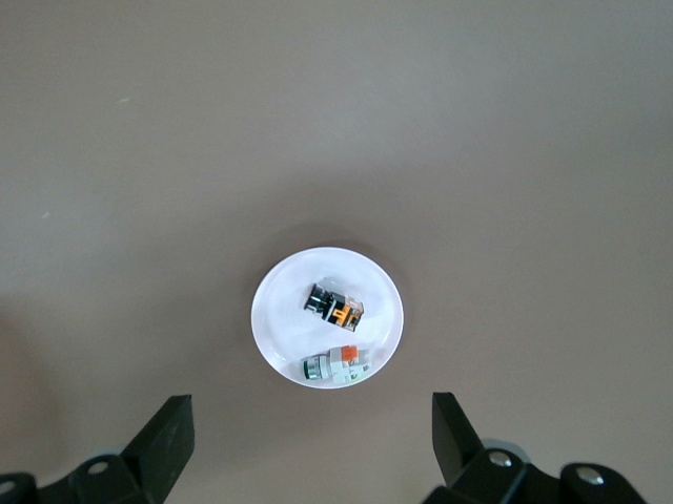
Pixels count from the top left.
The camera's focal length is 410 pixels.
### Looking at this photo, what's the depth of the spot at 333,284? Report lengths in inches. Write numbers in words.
twenty inches

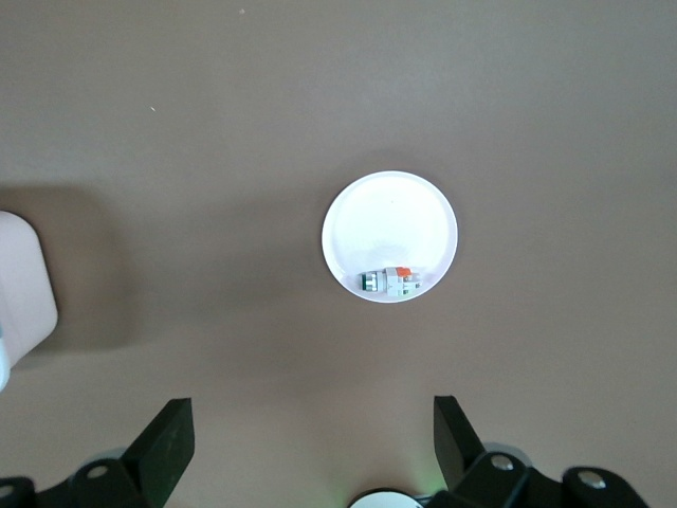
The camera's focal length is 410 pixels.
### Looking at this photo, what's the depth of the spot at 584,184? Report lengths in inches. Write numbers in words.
twenty-two inches

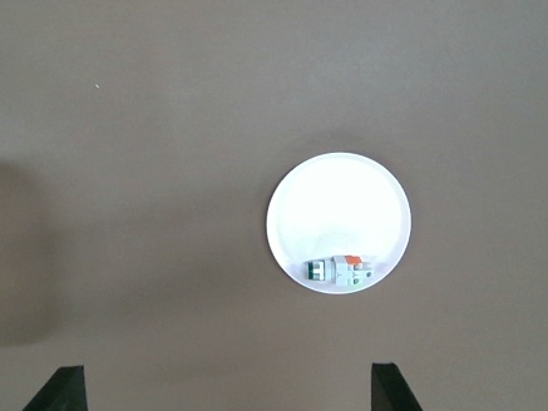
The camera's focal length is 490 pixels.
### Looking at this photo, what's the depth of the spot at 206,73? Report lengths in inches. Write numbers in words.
twenty-four inches

